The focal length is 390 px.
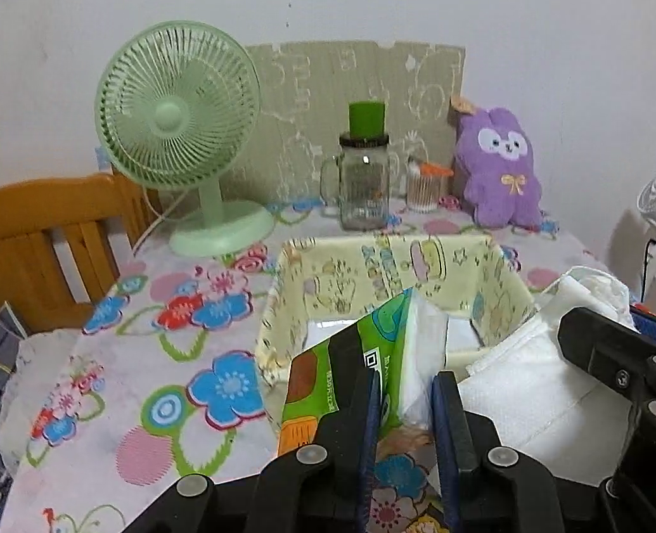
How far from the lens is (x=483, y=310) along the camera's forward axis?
340 mm

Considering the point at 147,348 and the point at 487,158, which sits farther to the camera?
the point at 487,158

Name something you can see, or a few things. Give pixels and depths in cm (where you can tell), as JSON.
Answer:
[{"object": "wooden chair", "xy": [18, 243]}, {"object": "yellow cartoon-print fabric bin", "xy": [386, 269], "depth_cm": 35.5}, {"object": "green tissue pack", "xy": [360, 363]}, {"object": "pouch", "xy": [532, 388], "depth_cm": 11.1}]

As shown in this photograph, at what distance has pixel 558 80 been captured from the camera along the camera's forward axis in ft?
1.924

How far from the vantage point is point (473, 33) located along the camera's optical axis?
55.4cm

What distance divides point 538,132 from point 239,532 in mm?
780

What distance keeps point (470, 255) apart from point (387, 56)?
1.374 feet

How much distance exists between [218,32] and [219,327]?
0.330 m

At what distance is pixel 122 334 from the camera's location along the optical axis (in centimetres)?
40.6

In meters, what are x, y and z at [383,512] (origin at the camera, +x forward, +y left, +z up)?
(0.223, -0.031, -0.165)

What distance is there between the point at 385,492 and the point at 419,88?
0.607 metres

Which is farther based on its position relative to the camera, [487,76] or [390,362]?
[487,76]

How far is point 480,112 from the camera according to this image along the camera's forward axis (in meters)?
0.603

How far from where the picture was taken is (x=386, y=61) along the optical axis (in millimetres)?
588

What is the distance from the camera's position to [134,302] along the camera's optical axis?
18.11 inches

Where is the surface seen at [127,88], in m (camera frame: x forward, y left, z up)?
(0.386, 0.249, 0.208)

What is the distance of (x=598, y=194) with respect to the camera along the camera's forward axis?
2.318 ft

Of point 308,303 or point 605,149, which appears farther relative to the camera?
point 605,149
